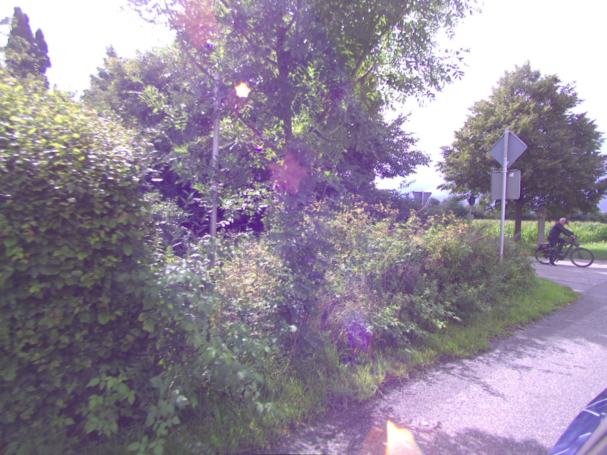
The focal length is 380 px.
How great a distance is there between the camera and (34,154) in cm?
228

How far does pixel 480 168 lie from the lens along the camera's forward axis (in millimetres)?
20752

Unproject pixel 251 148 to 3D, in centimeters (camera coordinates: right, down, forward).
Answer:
(-59, -86, 425)

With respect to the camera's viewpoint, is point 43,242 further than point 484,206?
No

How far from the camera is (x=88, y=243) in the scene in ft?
7.48

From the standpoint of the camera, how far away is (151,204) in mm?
2543

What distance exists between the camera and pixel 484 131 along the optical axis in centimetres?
2432

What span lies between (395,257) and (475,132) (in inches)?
778

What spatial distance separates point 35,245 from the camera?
219cm

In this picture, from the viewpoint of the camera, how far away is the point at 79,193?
2273 mm

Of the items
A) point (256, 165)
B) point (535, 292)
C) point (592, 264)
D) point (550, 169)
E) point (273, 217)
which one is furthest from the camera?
point (550, 169)

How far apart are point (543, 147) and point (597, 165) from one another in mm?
2510

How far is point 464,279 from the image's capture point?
21.4ft

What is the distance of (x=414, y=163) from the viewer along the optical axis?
12.7m

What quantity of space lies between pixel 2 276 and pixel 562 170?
2238 centimetres

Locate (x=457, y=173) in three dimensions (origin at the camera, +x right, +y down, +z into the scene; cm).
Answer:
(902, -307, 2239)

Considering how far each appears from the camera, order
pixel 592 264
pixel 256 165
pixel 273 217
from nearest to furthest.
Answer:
1. pixel 273 217
2. pixel 256 165
3. pixel 592 264

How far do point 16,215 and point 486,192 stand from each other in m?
27.8

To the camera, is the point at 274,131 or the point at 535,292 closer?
the point at 274,131

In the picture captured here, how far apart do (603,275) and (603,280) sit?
4.30 ft

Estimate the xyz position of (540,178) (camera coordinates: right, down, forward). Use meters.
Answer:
(11.99, -2.41, 19.46)

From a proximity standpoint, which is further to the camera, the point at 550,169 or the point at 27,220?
the point at 550,169

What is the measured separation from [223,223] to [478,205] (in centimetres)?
2387
